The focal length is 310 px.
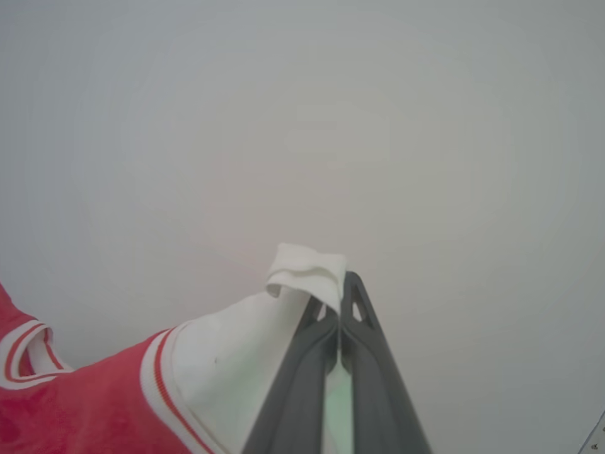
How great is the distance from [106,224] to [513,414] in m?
0.613

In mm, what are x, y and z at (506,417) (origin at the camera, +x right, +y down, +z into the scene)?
(265, 250, 375)

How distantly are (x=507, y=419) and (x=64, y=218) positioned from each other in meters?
0.683

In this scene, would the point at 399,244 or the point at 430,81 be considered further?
the point at 399,244

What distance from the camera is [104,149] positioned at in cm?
44.0

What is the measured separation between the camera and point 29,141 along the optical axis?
0.475 m

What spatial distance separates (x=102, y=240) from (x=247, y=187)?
252 millimetres

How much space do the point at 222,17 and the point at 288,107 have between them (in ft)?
0.401

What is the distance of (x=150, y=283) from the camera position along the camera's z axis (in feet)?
1.583

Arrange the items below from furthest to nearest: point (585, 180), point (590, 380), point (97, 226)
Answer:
point (97, 226) → point (590, 380) → point (585, 180)

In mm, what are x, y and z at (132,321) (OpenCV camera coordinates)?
(-266, 148, 518)

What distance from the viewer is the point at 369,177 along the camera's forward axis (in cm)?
34.7

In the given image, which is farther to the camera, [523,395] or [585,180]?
[523,395]

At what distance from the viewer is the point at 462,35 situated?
29.2 centimetres

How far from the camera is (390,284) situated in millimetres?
374

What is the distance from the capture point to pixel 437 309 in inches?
14.36

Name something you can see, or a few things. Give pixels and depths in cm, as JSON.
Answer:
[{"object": "pale wall", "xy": [438, 126], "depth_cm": 31.6}]

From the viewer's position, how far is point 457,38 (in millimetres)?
293
